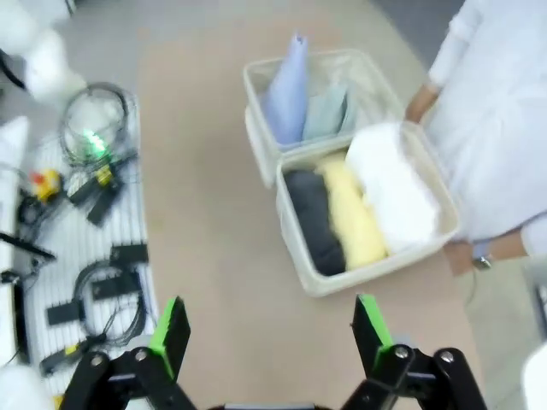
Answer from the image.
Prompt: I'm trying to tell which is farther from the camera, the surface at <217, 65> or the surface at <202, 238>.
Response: The surface at <217, 65>.

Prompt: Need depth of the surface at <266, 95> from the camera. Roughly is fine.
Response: Approx. 61 centimetres.

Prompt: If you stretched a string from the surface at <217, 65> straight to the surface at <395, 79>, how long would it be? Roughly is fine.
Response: Approx. 155 centimetres.

